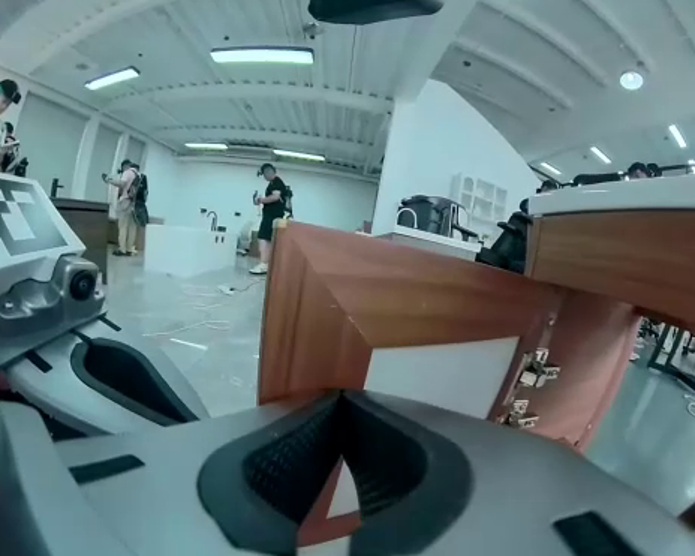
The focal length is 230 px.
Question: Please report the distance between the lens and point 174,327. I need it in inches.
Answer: ~51.4in

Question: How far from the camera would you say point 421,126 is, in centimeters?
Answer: ~330.7cm

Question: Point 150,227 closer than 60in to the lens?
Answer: No

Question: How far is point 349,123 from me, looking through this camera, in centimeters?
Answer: ~396.5cm

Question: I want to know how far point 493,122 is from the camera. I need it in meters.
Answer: ~6.195m

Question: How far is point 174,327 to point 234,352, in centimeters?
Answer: ~52.9cm

